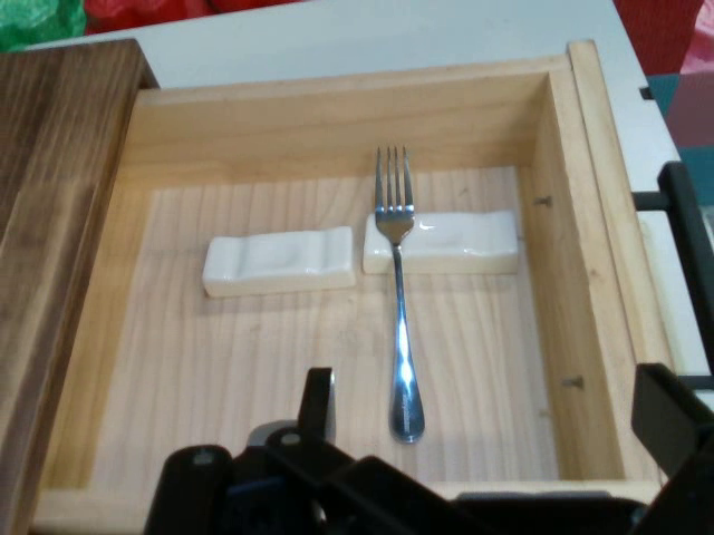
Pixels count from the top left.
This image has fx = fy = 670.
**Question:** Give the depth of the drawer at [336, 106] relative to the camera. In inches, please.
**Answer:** about 18.2 inches

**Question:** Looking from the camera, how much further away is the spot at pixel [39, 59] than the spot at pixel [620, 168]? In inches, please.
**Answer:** about 3.4 inches

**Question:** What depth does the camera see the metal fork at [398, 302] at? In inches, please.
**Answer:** about 17.9 inches

